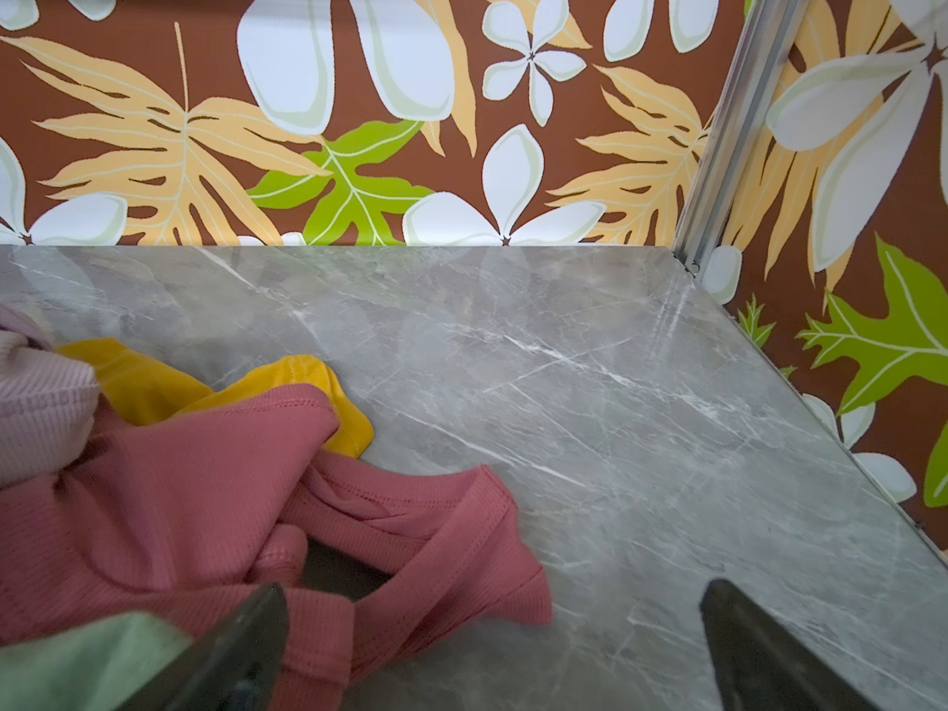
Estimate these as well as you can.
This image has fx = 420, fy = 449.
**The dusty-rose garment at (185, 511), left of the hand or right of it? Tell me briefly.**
Easy: left.

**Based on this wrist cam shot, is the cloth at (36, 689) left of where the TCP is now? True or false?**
True

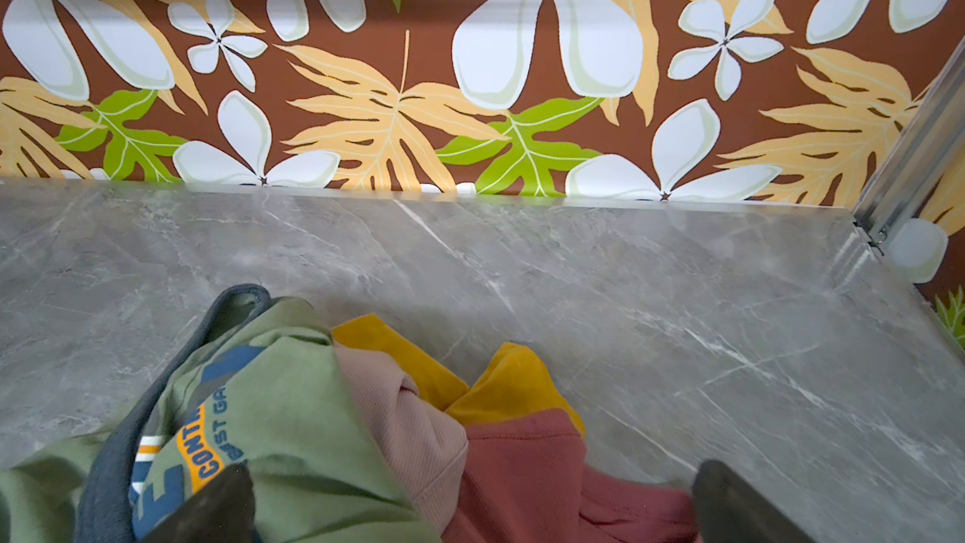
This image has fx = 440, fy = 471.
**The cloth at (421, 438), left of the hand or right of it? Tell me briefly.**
Easy: left.

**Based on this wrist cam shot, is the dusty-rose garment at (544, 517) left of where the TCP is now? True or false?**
False

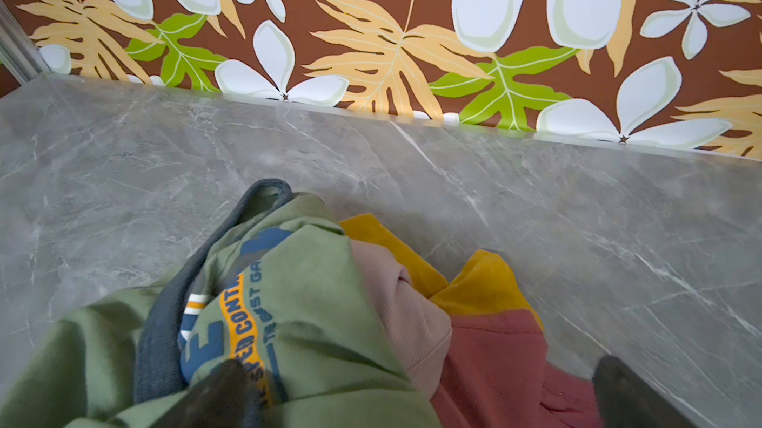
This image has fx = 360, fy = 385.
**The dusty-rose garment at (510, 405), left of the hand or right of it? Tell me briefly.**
Easy: right.

